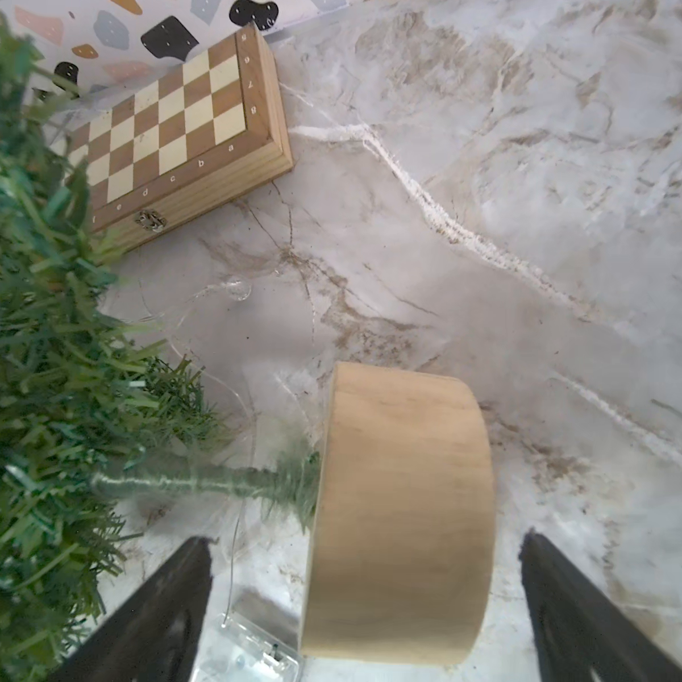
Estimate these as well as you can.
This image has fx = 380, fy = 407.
best vertical move in the frame to get away from the chessboard at [190, 143]: down
Sideways direction for the chessboard at [190, 143] to reach alignment with the gripper, in image terms: right.
